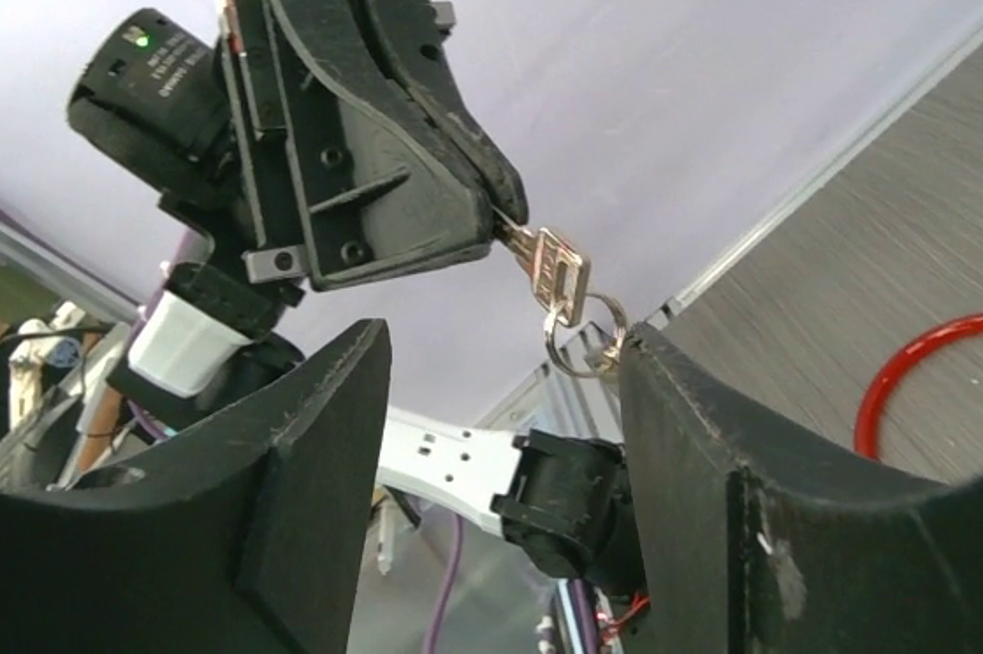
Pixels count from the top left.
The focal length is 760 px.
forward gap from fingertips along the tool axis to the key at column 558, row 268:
1.3 centimetres
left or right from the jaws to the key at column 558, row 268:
right
